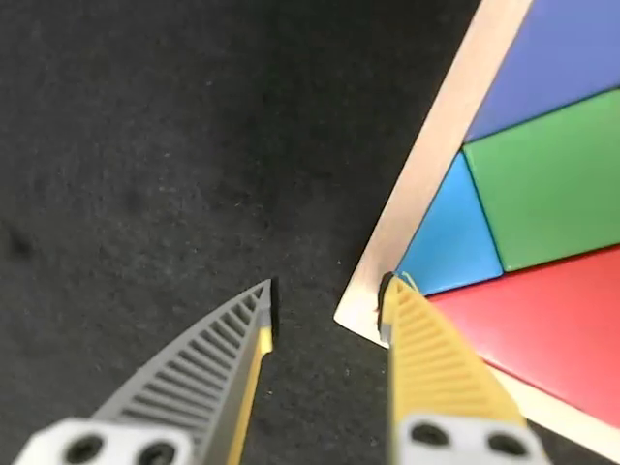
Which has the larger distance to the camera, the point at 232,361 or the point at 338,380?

the point at 338,380

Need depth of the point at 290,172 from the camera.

roughly 0.123 meters

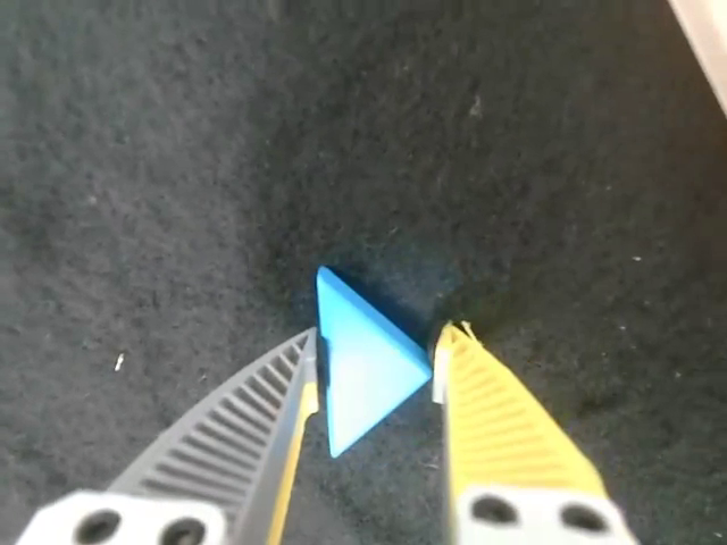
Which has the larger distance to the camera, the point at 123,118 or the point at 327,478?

the point at 327,478

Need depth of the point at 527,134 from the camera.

roughly 0.100 meters

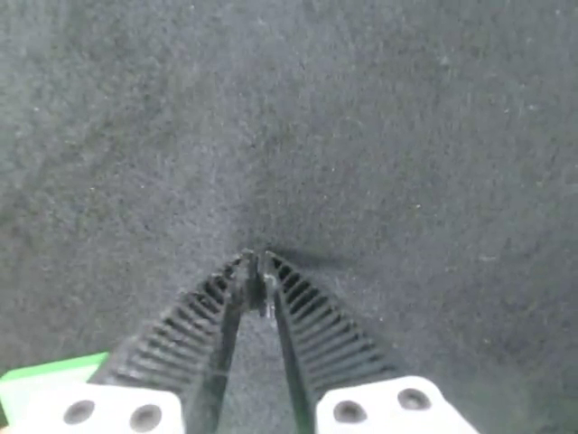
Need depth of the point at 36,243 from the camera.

roughly 0.138 meters

